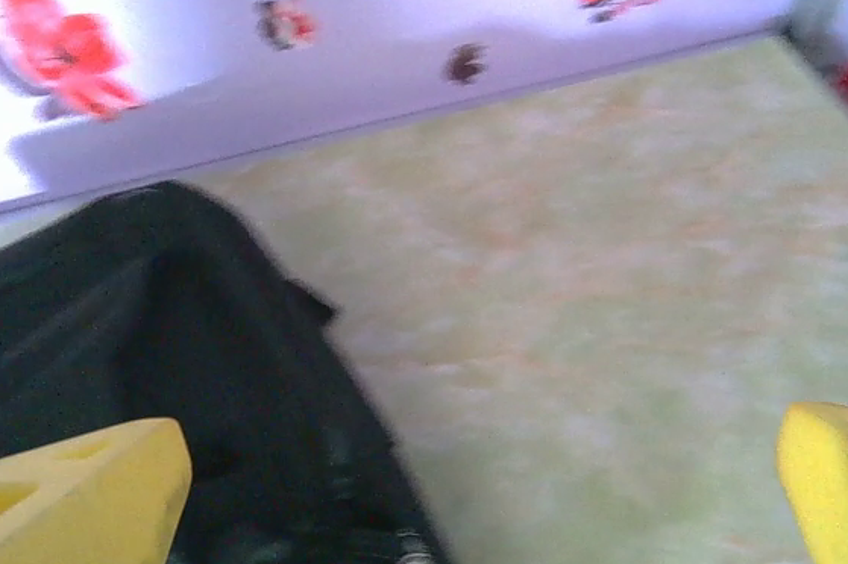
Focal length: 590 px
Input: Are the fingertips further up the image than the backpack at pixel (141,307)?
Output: No.
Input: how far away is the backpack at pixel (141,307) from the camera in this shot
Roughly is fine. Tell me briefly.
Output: It's roughly 12 inches from the lens.
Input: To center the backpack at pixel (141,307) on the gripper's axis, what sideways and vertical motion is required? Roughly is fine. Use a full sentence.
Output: It's 7 inches to the left and 4 inches down in the gripper's frame.
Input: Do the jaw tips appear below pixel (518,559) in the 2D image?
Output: No.
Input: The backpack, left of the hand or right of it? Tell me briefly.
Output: Left, I think.
